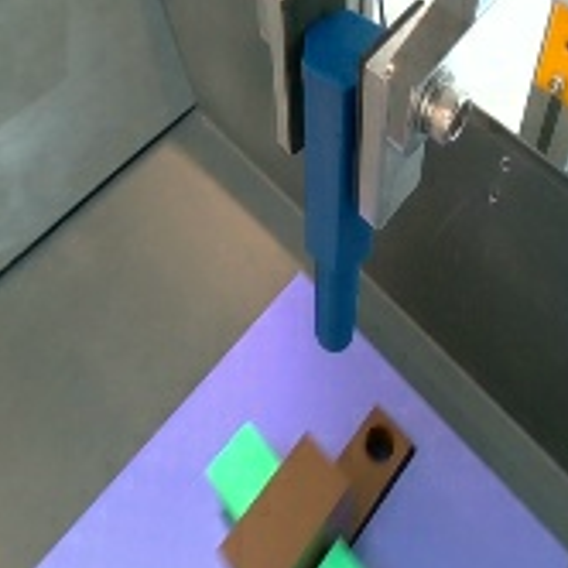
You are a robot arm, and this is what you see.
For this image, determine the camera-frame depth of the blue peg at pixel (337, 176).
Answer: Looks like 0.145 m.
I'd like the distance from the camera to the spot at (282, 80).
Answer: Roughly 0.141 m.
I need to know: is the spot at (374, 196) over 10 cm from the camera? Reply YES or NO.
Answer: YES
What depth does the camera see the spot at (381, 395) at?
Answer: Around 0.360 m.
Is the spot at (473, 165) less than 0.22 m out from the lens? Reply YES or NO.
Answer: NO
